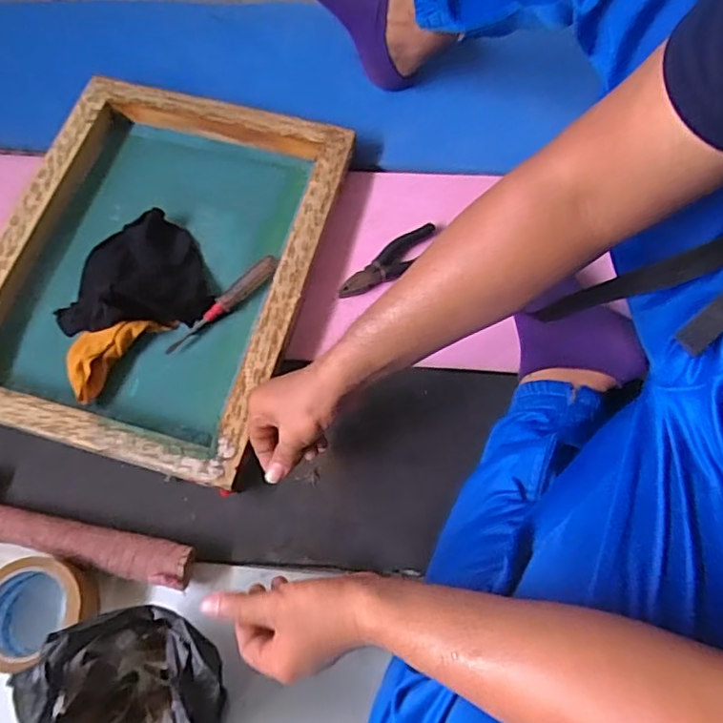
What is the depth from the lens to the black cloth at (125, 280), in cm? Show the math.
Edges: (57, 309), (208, 308)
Real span parallel to the image plane ≈ 18.0 cm
Span in the image = sqrt((208 - 57)^2 + (309 - 308)^2) = 151 px
Focal length ≈ 590 px
Distance = focal length * real span / span in the image = 590 * 18.0 / 151 = 70.3 cm
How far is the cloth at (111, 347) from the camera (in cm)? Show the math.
Edges: (82, 404), (169, 325)
Real span parallel to the image plane ≈ 13.6 cm
Span in the image = sqrt((169 - 82)^2 + (404 - 325)^2) = 118 px
Distance = focal length * real span / span in the image = 590 * 13.6 / 118 = 68.0 cm
